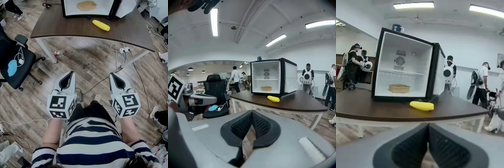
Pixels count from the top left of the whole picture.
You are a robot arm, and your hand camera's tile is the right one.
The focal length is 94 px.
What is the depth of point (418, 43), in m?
0.734
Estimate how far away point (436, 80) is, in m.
0.774
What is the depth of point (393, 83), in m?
0.845
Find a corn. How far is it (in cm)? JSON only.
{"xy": [423, 105], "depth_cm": 60.2}
